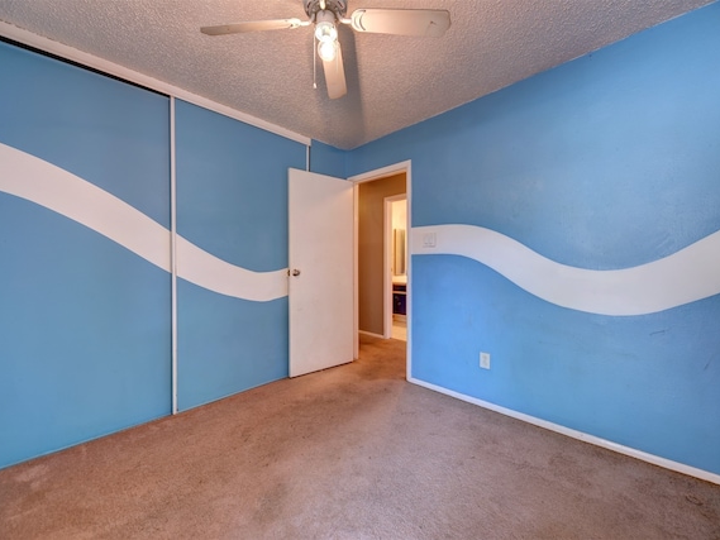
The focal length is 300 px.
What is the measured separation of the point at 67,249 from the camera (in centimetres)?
171

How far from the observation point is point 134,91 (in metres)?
1.96

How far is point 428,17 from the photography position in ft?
3.98

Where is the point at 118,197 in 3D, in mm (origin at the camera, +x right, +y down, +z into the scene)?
(-1589, -474, 1885)

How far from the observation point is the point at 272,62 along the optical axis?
1.86 meters

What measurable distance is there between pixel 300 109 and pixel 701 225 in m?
2.65

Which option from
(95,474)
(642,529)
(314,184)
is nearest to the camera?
(642,529)

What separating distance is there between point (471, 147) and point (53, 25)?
107 inches

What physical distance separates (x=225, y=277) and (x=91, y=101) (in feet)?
4.61

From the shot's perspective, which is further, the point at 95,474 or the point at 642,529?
the point at 95,474

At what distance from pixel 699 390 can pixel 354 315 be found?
251 cm

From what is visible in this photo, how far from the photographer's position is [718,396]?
156 centimetres

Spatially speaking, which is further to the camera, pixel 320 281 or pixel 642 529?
pixel 320 281

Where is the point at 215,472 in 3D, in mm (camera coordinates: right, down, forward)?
(-778, 1087, 1562)

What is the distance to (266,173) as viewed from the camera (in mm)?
2688

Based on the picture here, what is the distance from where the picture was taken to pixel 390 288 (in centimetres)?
431

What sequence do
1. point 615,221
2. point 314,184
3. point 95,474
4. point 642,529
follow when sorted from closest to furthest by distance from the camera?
point 642,529, point 95,474, point 615,221, point 314,184

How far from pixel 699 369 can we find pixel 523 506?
1.19 metres

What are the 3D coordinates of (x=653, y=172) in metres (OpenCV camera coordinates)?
(1.63, -0.54, 1.70)

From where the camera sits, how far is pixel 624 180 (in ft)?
5.86

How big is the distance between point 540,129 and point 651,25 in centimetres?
65

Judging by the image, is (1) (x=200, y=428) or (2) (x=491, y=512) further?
(1) (x=200, y=428)

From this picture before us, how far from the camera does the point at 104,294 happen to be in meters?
1.84
